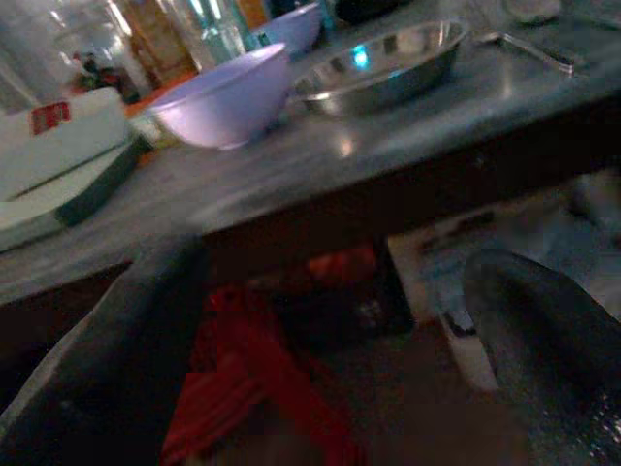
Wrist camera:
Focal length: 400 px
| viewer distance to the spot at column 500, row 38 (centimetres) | 34.4 |
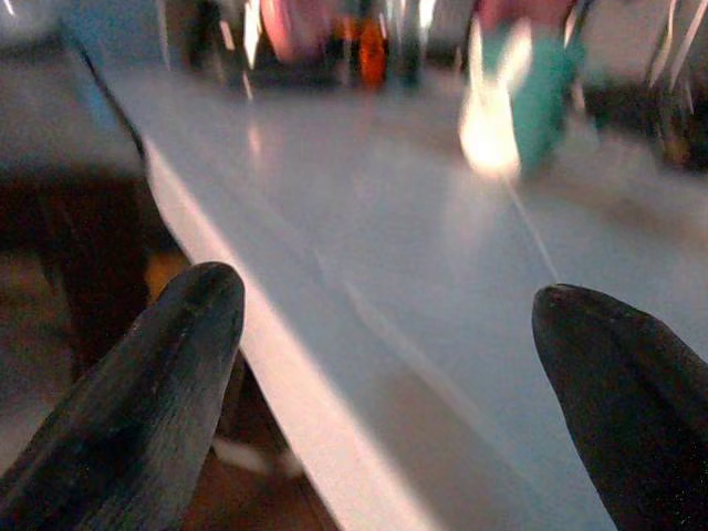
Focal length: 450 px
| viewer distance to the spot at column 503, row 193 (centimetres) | 29.7 |
